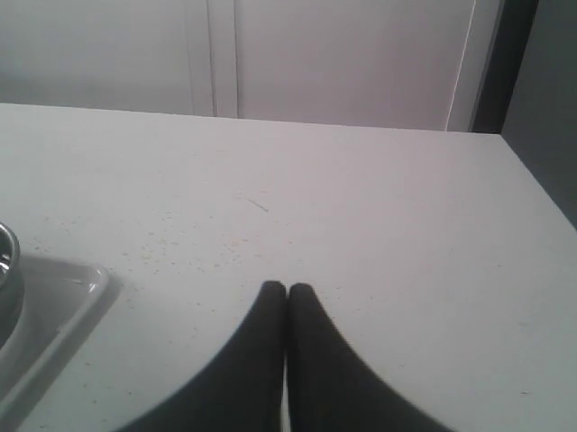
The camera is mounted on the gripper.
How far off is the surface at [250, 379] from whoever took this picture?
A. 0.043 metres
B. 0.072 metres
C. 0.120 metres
B. 0.072 metres

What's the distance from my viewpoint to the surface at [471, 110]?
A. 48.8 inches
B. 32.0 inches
B. 32.0 inches

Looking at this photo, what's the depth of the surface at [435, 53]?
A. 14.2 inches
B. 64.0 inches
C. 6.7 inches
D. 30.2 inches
D. 30.2 inches

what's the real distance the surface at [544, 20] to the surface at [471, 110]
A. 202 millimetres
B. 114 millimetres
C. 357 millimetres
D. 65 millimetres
A. 202 millimetres

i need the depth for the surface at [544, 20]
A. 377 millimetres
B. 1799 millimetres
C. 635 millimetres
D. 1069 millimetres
C. 635 millimetres

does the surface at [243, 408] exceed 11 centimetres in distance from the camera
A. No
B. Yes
A. No

